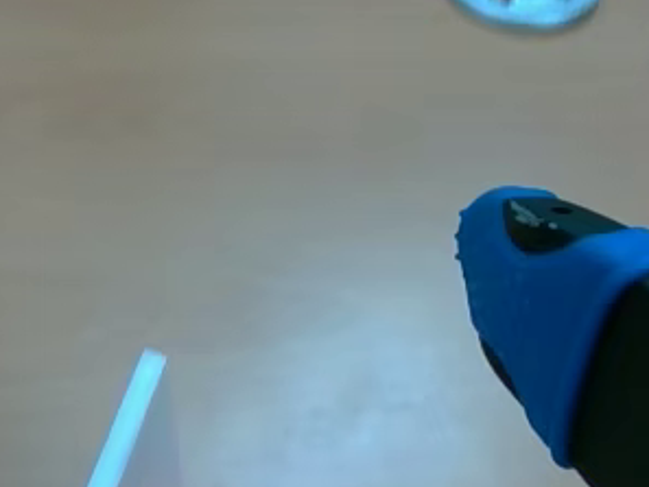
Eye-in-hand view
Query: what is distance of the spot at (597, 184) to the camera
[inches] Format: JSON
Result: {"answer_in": 14.4}
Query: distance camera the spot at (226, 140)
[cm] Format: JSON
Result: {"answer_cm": 35.5}
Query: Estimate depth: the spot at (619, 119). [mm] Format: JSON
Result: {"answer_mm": 390}
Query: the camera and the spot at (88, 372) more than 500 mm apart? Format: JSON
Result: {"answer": false}
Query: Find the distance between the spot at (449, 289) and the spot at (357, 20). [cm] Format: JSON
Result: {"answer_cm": 15.2}
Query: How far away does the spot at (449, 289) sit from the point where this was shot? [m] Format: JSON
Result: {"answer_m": 0.324}
